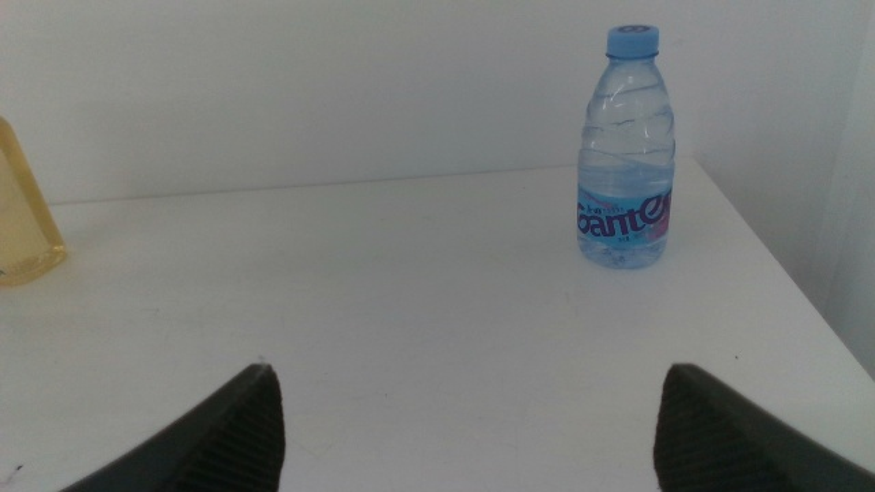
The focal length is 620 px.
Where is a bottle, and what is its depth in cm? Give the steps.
Location: (626, 149)
Edge pixels: (583, 144), (675, 148)
Size in pixels = sqrt((675 - 583)^2 + (148 - 144)^2) = 92 px
Actual size ≈ 6.0 cm
Depth = focal length * actual size / size in pixels = 620 * 6.0 / 92 = 40.4 cm
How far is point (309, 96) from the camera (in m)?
0.600
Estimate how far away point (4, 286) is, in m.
0.516
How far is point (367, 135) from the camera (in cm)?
61.8
